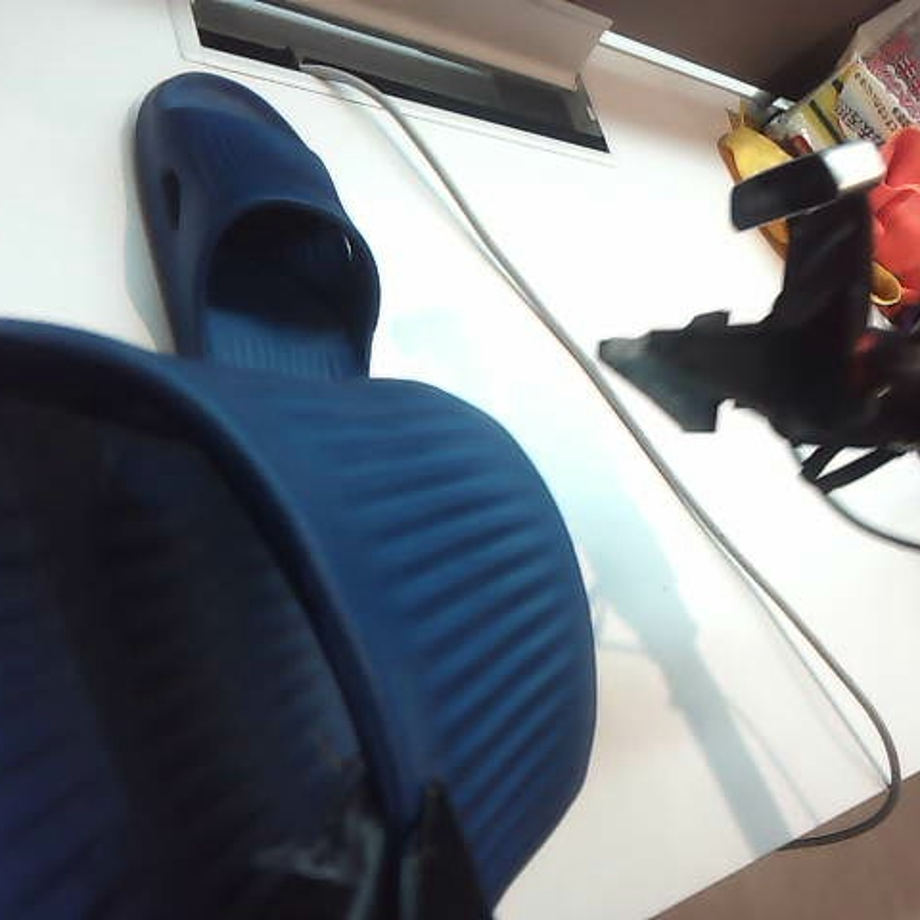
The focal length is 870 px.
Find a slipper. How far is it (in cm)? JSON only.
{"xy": [265, 267], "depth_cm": 48.8}
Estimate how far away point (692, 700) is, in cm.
55.8
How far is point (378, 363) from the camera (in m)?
0.53
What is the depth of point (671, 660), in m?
0.56
